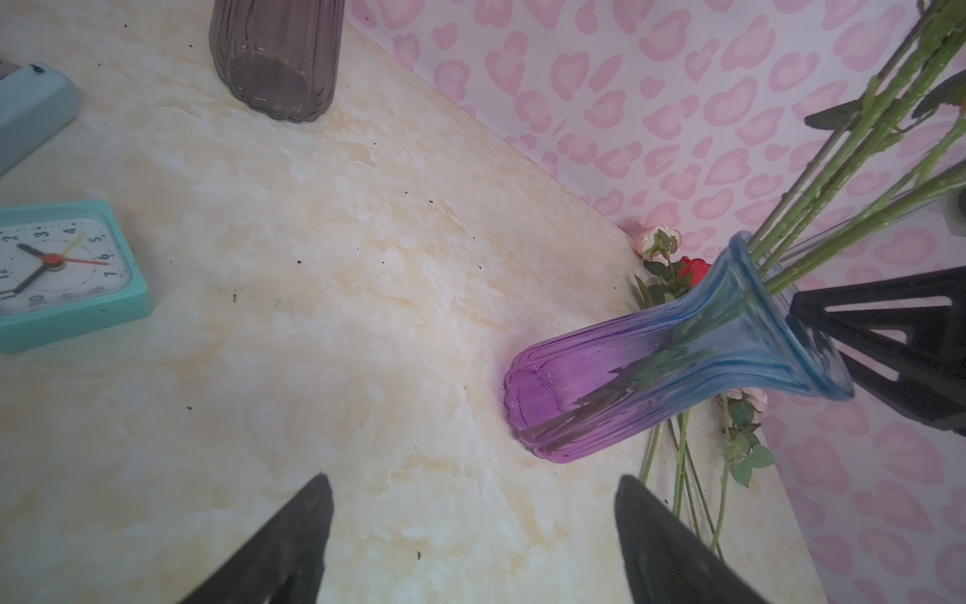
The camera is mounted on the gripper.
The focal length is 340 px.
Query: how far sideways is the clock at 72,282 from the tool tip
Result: Around 20.2 cm to the left.
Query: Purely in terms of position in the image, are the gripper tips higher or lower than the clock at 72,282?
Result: The gripper tips are lower in the image.
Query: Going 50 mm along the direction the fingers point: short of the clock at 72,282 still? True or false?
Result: True.
